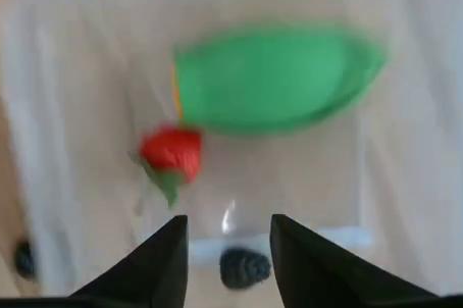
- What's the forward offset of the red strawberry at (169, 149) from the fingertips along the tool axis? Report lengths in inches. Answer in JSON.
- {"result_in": 2.0}
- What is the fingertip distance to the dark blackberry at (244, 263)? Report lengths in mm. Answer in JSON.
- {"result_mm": 71}
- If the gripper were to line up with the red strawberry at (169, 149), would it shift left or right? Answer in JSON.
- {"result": "left"}
